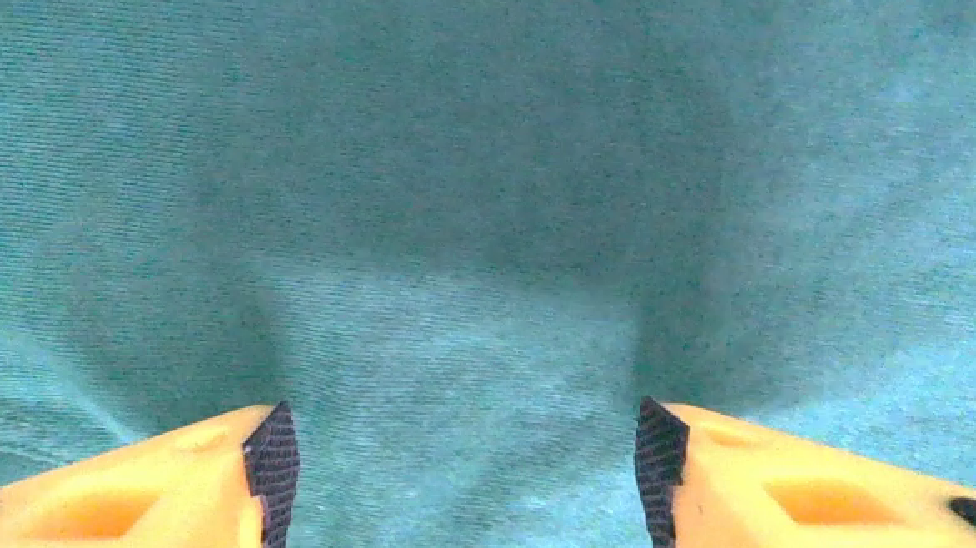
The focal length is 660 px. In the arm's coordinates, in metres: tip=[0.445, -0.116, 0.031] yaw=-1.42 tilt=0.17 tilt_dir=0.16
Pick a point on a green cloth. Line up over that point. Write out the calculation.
Green cloth: pixel (465, 124)
Where the gripper would land: (464, 398)
Error right in the image ≈ 0.001 m
Error up in the image ≈ 0.043 m
Image right, in the arm's axes = (cos(yaw), sin(yaw)) = (cos(-1.42), sin(-1.42)) = (0.150, -0.989)
Image up, in the arm's axes = (-sin(yaw), cos(yaw)) = (0.989, 0.150)
Move = error right * image right + error up * image up = 0.001 * (0.150, -0.989) + 0.043 * (0.989, 0.150) = (0.043, 0.005) m
Goal = tip + move = (0.445, -0.116) + (0.043, 0.005) = (0.488, -0.111) m
Distance to move = sqrt(0.043^2 + 0.005^2) = 0.043 m
Already lined up (within 0.02 m)? 0.043 >= 0.02, so no
